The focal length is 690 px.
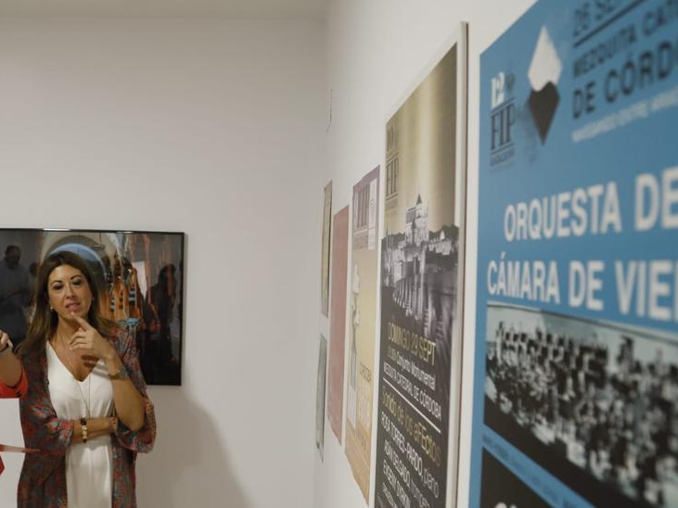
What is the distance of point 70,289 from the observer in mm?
2755

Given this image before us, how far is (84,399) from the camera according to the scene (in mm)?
2672

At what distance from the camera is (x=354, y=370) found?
1.75 meters

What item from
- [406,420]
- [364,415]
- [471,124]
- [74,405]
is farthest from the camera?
[74,405]

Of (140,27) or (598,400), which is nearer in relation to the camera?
(598,400)

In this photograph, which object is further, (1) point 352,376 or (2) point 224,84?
(2) point 224,84

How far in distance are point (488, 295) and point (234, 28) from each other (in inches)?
119

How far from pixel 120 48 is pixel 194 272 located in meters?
1.19

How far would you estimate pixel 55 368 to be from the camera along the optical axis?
2660mm

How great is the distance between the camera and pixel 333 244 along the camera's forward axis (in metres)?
2.52

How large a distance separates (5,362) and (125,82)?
63.0 inches

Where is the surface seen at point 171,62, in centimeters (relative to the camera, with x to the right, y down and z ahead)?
(-84, -96, 337)

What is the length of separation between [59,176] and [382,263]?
2.51m

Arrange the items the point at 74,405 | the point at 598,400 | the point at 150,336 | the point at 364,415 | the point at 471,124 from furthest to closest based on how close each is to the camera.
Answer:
the point at 150,336
the point at 74,405
the point at 364,415
the point at 471,124
the point at 598,400

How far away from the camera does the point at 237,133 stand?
3.40 meters

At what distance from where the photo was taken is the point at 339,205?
237 centimetres

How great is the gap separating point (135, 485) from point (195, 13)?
2301 mm

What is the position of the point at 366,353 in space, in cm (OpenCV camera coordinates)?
(6, 22, 155)

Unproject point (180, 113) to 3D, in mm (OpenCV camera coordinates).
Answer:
(-795, -706, 3375)

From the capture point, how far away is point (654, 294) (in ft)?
1.33

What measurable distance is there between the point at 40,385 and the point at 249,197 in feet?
4.44

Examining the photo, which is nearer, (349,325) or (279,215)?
(349,325)

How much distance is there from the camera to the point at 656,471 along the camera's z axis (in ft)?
1.34
